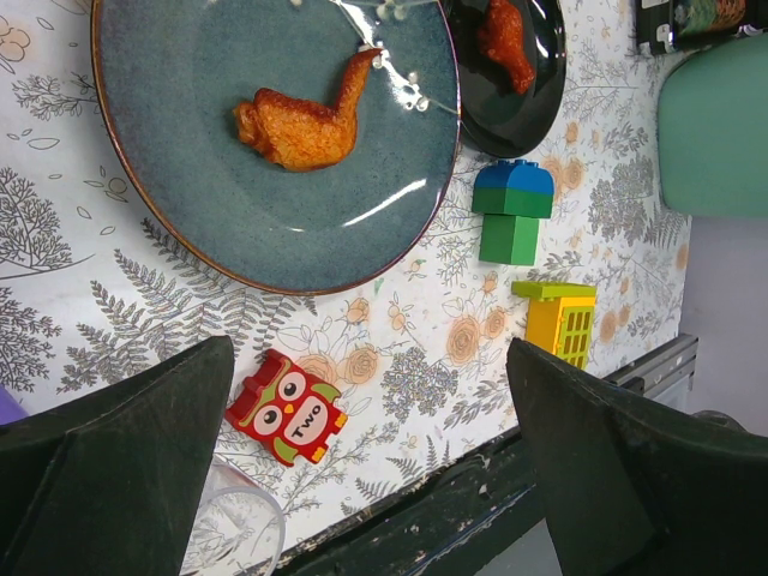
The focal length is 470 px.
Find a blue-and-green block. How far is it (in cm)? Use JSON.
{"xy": [510, 237], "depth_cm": 36.4}
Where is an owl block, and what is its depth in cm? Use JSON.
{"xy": [283, 408], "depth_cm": 27.4}
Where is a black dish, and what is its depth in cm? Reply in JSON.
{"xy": [508, 123], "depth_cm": 36.9}
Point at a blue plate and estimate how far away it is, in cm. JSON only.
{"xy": [177, 63], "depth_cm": 21.4}
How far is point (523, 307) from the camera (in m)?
0.44
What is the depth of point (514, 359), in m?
0.14
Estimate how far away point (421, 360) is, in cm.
36.6
